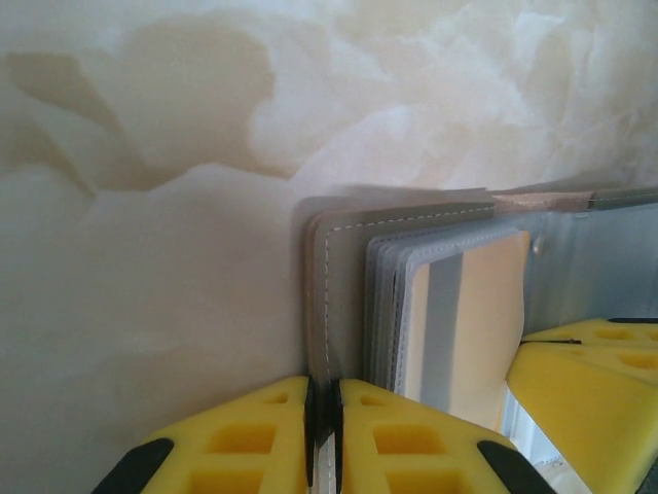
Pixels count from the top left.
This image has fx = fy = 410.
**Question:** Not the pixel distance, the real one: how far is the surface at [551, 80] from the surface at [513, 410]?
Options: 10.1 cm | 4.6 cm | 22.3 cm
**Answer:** 10.1 cm

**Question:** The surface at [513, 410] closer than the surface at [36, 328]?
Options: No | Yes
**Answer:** No

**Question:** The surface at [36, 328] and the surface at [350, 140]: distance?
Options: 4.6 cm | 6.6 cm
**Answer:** 6.6 cm

